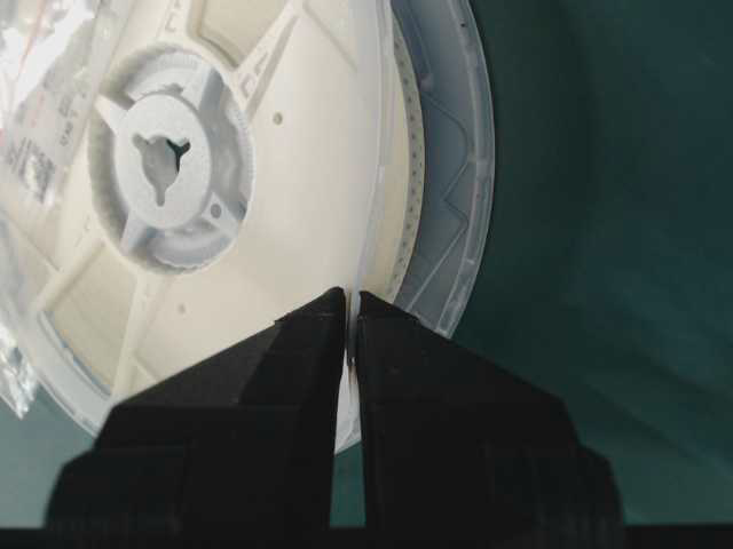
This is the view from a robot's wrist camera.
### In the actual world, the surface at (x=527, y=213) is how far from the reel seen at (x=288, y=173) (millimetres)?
61 mm

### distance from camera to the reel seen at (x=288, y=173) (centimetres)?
18.3 cm

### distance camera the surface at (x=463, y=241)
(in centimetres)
17.4 cm

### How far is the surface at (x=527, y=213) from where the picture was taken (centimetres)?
15.7 cm

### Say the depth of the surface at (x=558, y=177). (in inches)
5.9 in

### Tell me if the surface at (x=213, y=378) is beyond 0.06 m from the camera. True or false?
true

